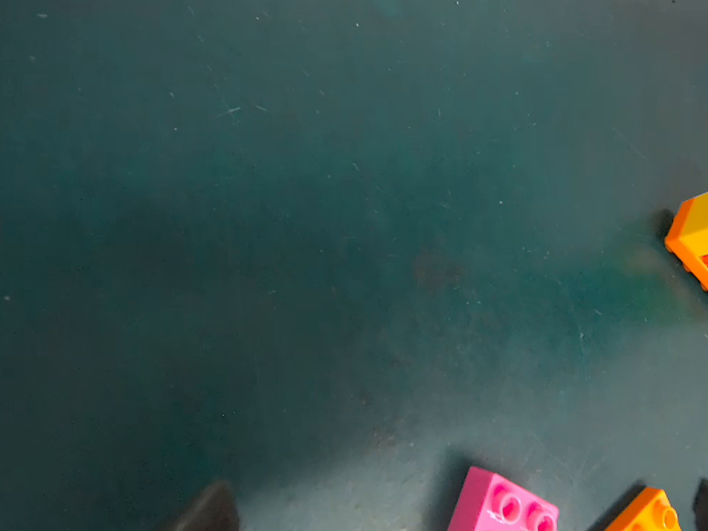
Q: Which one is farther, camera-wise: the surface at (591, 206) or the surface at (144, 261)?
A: the surface at (591, 206)
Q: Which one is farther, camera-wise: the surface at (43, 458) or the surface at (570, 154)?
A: the surface at (570, 154)
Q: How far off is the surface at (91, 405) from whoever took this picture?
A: 15.8cm
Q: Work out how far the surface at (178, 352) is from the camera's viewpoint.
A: 16.6cm
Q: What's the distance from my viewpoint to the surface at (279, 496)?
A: 16.3cm
